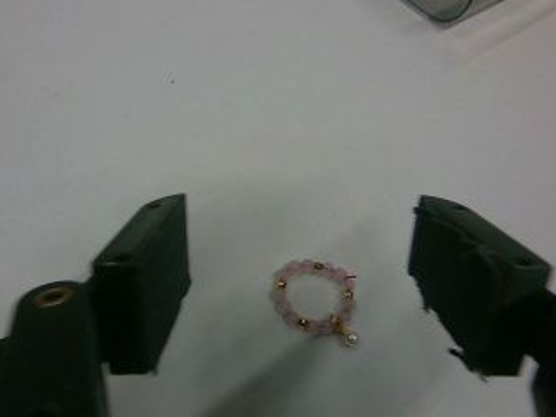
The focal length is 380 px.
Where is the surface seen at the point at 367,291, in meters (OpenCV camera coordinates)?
(0.031, 0.029, 0.131)

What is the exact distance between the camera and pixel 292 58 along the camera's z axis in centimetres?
18.9

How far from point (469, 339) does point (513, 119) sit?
0.504ft

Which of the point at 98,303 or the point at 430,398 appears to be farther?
the point at 430,398

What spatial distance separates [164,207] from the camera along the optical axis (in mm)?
90

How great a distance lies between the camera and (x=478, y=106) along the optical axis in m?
0.189

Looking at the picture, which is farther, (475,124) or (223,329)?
(475,124)

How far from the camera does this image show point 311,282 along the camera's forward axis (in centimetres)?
13.0

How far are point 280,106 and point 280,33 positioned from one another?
5.3 cm

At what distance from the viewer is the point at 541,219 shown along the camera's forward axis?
159 mm

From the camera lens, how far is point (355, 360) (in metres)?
0.119

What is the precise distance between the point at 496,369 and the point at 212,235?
0.092 meters

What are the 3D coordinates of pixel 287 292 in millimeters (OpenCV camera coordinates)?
(3, 28, 127)

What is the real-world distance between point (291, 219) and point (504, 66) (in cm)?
15.9

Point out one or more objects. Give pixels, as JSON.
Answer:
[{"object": "small pink bead ring", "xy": [315, 297]}]

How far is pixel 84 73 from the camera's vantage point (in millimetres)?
165

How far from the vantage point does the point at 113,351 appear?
68mm

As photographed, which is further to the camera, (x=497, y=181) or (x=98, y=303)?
(x=497, y=181)
